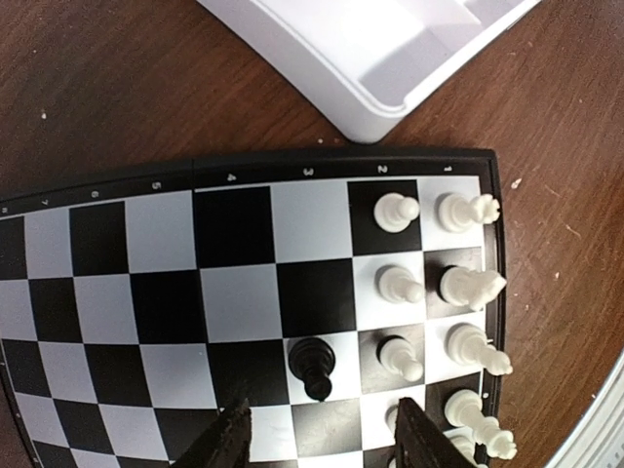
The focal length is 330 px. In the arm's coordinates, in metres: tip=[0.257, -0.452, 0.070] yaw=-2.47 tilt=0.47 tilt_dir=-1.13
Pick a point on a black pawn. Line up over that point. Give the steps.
Black pawn: pixel (310, 356)
Going straight down, the gripper lands at: (320, 400)
Gap right in the picture ~ -0.003 m
Gap up in the picture ~ 0.010 m
Picture right, in the arm's axes = (cos(yaw), sin(yaw)) = (cos(-2.47), sin(-2.47)) = (-0.783, -0.622)
Picture up, in the arm's axes = (-sin(yaw), cos(yaw)) = (0.622, -0.783)
Move = gap right * picture right + gap up * picture up = -0.003 * (-0.783, -0.622) + 0.010 * (0.622, -0.783) = (0.009, -0.006) m
New position = tip + move = (0.257, -0.452) + (0.009, -0.006) = (0.266, -0.458) m
Distance to move = sqrt(0.009**2 + (-0.006)**2) = 0.011 m
Lined up to begin with (within 0.02 m)? 0.011 < 0.02, so yes
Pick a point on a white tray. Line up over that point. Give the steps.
White tray: pixel (367, 58)
Going straight down, the gripper lands at: (320, 400)
Gap right in the picture ~ 0.026 m
Gap up in the picture ~ 0.149 m
Picture right, in the arm's axes = (cos(yaw), sin(yaw)) = (cos(-2.47), sin(-2.47)) = (-0.783, -0.622)
Picture up, in the arm's axes = (-sin(yaw), cos(yaw)) = (0.622, -0.783)
Move = gap right * picture right + gap up * picture up = 0.026 * (-0.783, -0.622) + 0.149 * (0.622, -0.783) = (0.072, -0.133) m
New position = tip + move = (0.257, -0.452) + (0.072, -0.133) = (0.329, -0.585) m
Distance to move = sqrt(0.072**2 + (-0.133)**2) = 0.151 m
Lined up to begin with (within 0.02 m)? 0.151 >= 0.02, so no
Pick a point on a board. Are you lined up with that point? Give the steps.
Board: pixel (161, 287)
Going straight down, the gripper lands at: (320, 400)
Gap right in the picture ~ -0.065 m
Gap up in the picture ~ 0.035 m
Picture right, in the arm's axes = (cos(yaw), sin(yaw)) = (cos(-2.47), sin(-2.47)) = (-0.783, -0.622)
Picture up, in the arm's axes = (-sin(yaw), cos(yaw)) = (0.622, -0.783)
Move = gap right * picture right + gap up * picture up = -0.065 * (-0.783, -0.622) + 0.035 * (0.622, -0.783) = (0.073, 0.013) m
New position = tip + move = (0.257, -0.452) + (0.073, 0.013) = (0.330, -0.439) m
Distance to move = sqrt(0.073**2 + 0.013**2) = 0.074 m
Lined up (within 0.02 m)? 0.074 >= 0.02, so no
